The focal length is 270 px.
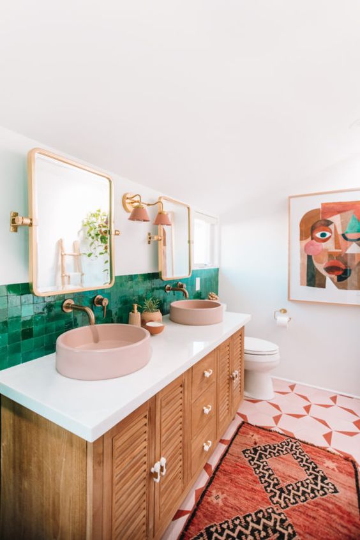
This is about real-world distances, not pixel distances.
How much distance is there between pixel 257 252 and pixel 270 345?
100 centimetres

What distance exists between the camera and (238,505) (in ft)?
4.68

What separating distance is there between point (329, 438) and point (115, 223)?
84.4 inches

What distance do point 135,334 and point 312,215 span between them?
6.96 ft

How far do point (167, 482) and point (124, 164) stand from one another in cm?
170

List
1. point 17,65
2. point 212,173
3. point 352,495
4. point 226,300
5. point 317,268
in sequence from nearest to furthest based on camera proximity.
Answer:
point 17,65, point 352,495, point 212,173, point 317,268, point 226,300

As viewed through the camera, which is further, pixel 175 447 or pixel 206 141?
pixel 206 141

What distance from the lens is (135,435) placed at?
1005 millimetres

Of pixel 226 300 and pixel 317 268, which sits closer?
pixel 317 268

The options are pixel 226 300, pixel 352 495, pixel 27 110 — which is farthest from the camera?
pixel 226 300

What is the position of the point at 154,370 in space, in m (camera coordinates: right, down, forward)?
(-0.11, 0.43, 1.17)

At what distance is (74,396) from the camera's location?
94 cm

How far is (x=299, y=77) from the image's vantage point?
4.47 feet

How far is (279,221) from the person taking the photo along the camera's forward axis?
112 inches

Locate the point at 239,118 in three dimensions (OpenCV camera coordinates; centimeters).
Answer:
(35, -89, 159)

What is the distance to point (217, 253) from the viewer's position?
10.4ft

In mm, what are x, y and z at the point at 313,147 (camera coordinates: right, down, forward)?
(1060, -969, 2160)

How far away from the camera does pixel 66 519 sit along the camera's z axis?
901mm

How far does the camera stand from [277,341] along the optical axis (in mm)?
2891

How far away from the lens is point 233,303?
3.13m

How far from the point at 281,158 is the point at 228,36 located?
1.36 m

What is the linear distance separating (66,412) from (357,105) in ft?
7.27

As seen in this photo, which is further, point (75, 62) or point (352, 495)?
point (352, 495)
